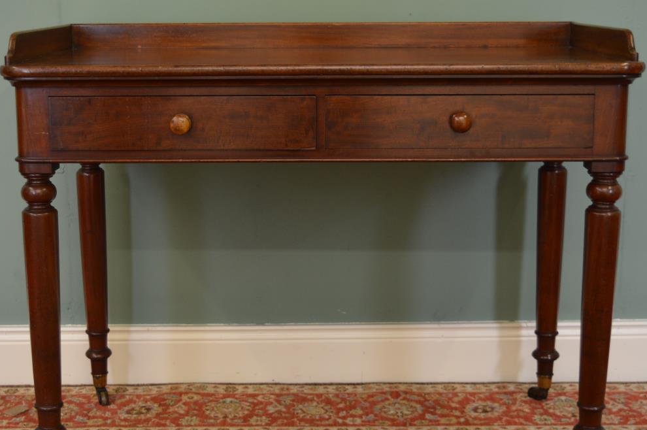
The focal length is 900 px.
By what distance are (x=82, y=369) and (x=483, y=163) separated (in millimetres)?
1356

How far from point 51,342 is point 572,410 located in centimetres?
144

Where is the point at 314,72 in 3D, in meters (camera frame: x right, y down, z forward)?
(-0.02, -0.30, 1.91)

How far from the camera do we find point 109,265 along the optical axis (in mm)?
2662

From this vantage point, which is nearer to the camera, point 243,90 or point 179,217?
point 243,90

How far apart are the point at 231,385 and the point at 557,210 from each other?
3.54 ft

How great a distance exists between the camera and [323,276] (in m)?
2.70

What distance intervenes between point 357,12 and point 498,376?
1.16 meters

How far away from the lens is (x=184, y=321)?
2707 mm

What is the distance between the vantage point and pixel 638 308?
2.77 metres

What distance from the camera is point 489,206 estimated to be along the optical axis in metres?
2.69

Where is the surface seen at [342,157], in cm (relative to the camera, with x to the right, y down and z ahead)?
(4, -13, 197)

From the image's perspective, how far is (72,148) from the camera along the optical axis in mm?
1944

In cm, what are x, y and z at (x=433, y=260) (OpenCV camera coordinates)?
(33, 14, 271)

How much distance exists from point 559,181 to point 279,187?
2.60 ft

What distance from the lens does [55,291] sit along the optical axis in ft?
6.70

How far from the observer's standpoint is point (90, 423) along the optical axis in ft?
8.00

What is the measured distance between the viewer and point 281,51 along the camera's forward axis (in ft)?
7.94

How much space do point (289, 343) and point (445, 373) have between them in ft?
1.57

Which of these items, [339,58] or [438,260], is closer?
[339,58]

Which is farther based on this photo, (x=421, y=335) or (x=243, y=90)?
(x=421, y=335)
